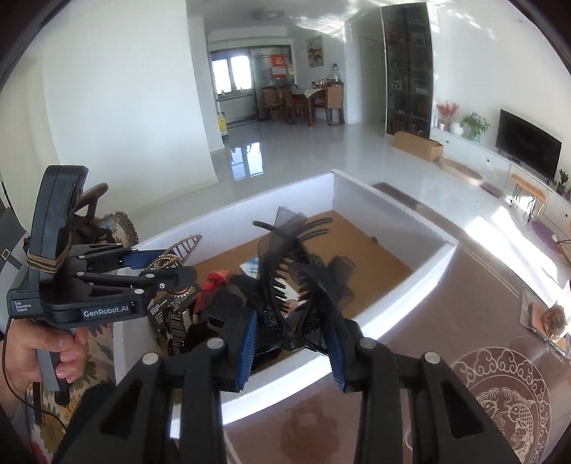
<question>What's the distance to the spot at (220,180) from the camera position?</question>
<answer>Looks like 6.9 feet.</answer>
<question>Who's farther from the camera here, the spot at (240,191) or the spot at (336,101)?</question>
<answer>It's the spot at (336,101).</answer>
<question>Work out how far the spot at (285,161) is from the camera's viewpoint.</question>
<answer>Depth: 7.7 feet.</answer>
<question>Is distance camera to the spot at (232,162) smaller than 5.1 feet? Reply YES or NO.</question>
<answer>NO</answer>
